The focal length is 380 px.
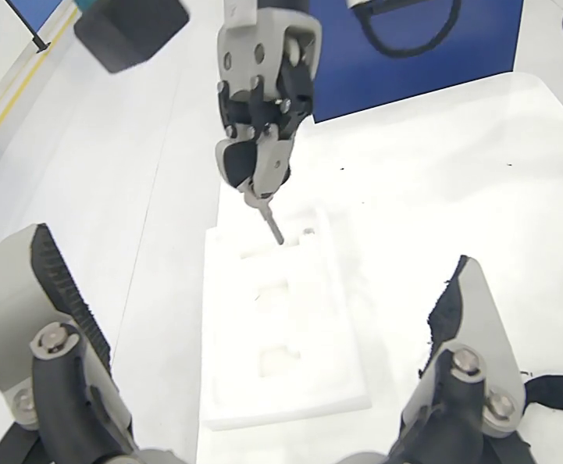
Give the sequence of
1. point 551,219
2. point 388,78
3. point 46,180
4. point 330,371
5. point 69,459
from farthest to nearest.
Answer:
1. point 46,180
2. point 388,78
3. point 551,219
4. point 330,371
5. point 69,459

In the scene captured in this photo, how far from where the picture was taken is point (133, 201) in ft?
5.81

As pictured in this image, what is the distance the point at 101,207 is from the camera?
1.83m

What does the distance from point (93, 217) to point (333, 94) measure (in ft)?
4.78

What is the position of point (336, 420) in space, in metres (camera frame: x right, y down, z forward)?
(0.064, 0.218, 0.429)

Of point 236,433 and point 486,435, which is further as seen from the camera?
point 236,433

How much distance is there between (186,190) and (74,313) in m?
1.66

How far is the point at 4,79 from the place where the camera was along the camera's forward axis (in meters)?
3.27

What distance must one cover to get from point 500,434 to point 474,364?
1.5 cm

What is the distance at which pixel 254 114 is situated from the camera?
0.24 meters

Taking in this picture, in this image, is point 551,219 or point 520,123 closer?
point 551,219

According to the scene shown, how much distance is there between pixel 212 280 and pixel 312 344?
183mm

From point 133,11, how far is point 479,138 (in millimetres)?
597

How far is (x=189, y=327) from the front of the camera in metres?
1.27

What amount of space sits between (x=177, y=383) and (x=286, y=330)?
0.84m

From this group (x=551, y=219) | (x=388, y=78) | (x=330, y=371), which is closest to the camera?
(x=330, y=371)

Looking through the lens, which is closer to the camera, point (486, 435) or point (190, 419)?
point (486, 435)

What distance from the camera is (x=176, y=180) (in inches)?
69.59

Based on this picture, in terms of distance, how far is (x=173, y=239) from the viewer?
1538 millimetres

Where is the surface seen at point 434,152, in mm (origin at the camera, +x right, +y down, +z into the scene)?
(252, -130, 626)

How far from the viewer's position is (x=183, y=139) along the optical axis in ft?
6.39

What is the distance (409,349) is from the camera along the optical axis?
45.5cm

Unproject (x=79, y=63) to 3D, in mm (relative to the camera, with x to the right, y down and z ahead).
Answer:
(-1753, -1463, 3126)
